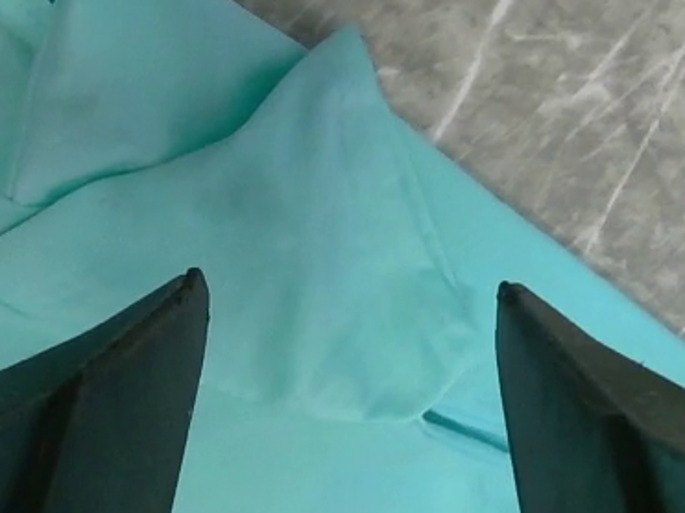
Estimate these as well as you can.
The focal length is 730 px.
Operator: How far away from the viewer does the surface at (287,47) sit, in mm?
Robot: 212 mm
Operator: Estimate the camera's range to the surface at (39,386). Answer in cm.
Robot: 9.1 cm
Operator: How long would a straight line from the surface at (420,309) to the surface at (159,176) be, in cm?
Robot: 13.2 cm
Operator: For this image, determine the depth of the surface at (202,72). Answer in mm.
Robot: 200 mm
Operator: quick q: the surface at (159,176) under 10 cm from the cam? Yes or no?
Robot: no
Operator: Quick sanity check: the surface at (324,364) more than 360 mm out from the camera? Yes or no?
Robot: no
